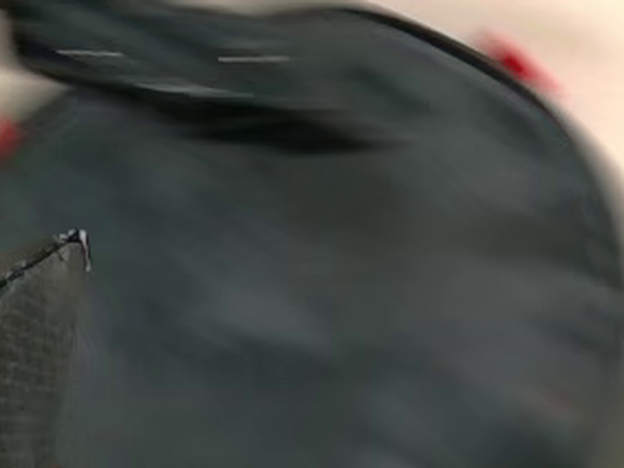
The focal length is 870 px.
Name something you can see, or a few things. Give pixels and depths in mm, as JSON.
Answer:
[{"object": "case", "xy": [289, 316], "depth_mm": 219}]

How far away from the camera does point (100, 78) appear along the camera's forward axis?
6.52 inches

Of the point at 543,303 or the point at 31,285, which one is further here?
the point at 543,303

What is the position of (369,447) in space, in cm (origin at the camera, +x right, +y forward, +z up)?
(1.3, 19.9, -4.7)

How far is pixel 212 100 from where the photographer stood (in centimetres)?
17.2

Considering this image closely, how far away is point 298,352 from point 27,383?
0.432ft

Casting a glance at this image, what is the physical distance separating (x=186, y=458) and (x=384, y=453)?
44mm

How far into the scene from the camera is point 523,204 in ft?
0.773

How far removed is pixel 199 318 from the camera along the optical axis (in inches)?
8.53

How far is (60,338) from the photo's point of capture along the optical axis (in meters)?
0.096

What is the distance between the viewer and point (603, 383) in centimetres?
20.9

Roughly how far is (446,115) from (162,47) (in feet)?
0.347

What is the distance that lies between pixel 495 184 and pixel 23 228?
5.01 inches

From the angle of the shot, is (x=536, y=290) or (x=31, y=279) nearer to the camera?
(x=31, y=279)

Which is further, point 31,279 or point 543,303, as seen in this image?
point 543,303

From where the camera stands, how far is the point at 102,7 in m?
0.166

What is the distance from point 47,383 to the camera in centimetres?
9.1

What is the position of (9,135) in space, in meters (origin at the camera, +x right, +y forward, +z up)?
(-0.085, 0.243, 0.028)
